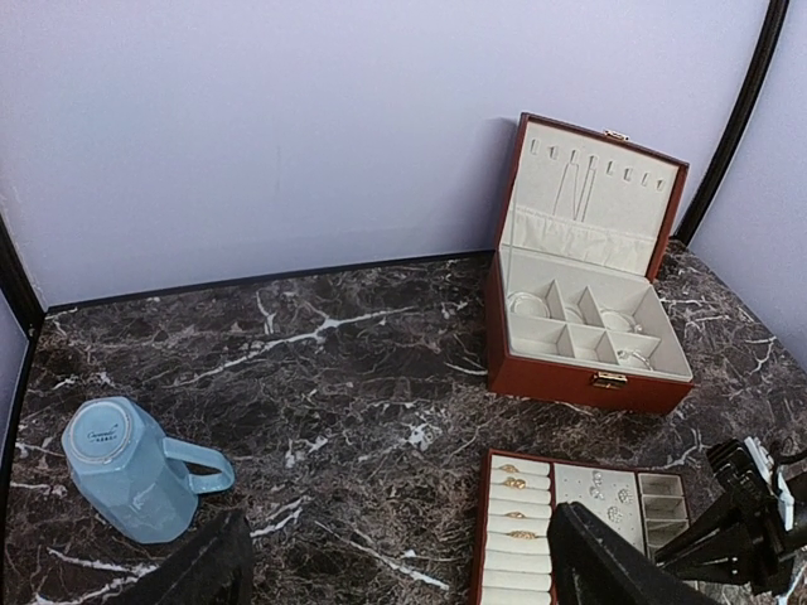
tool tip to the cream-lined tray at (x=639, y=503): 34.2 cm.
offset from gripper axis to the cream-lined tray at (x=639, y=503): Right 22.0 cm and down 20.8 cm.
